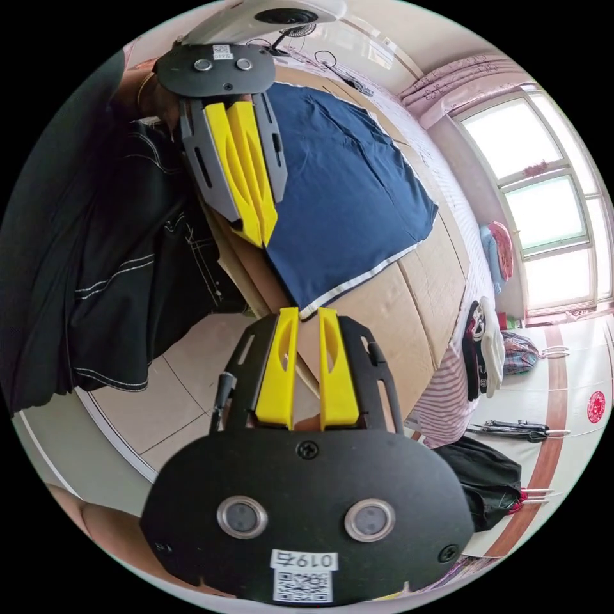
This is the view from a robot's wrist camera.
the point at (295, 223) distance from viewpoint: 29.6 centimetres
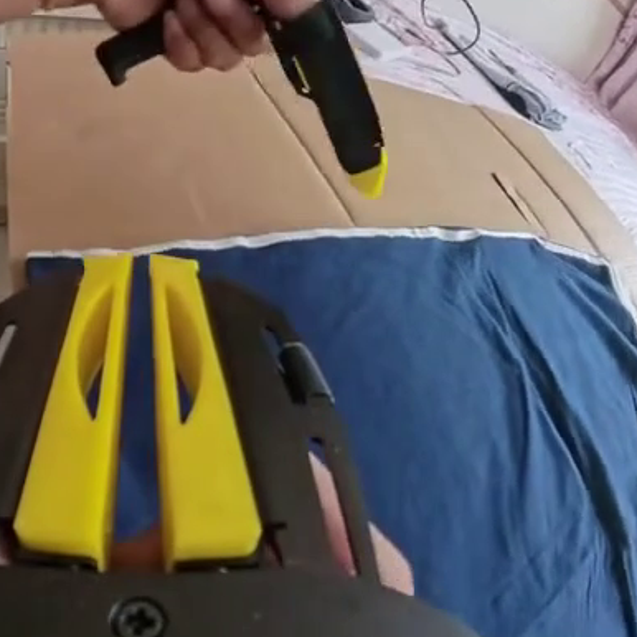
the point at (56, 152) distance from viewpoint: 37.4 centimetres
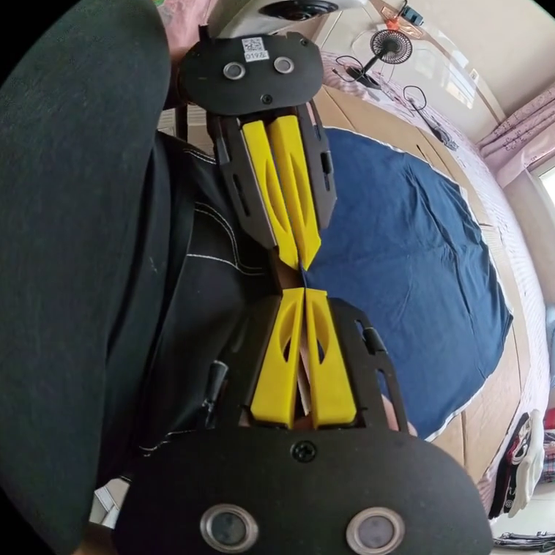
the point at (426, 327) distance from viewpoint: 33.5 centimetres
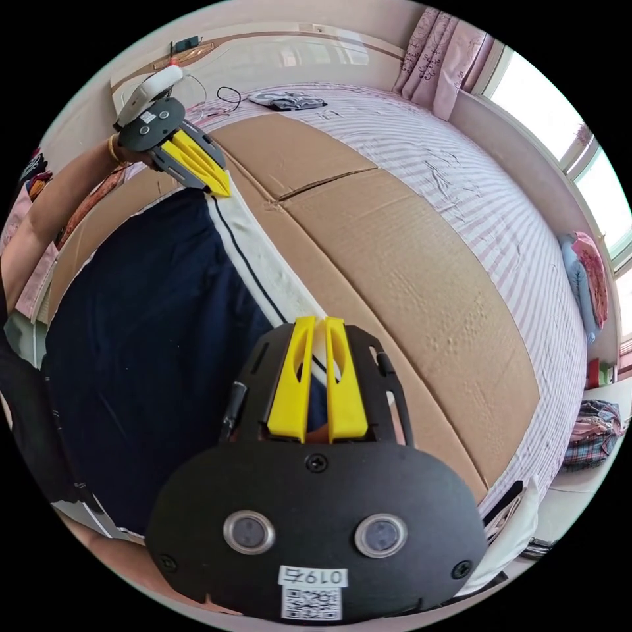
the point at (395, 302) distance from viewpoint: 28.3 centimetres
